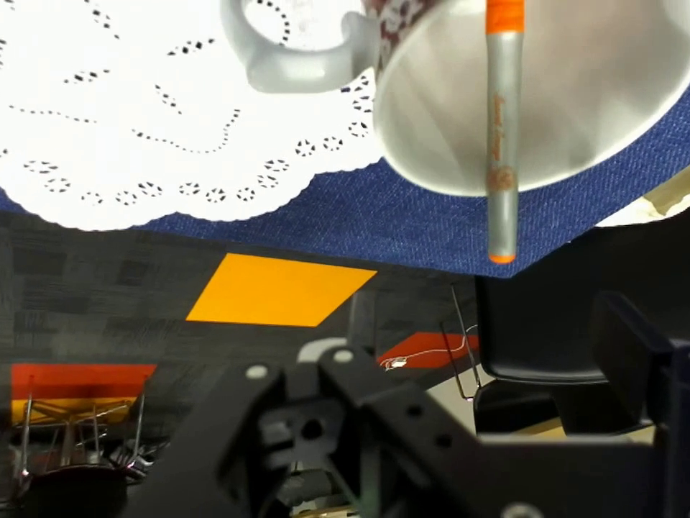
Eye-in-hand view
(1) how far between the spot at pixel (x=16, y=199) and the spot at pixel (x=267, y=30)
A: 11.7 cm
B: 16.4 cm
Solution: B
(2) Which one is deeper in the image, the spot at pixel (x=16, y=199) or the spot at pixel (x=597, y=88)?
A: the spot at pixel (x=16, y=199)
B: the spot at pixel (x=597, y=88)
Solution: A
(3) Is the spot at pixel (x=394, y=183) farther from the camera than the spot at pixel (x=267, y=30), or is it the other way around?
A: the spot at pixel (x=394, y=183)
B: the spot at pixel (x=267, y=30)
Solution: A
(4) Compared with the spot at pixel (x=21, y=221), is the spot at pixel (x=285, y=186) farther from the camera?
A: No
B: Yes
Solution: A
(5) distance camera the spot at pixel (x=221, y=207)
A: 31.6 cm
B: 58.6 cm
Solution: A
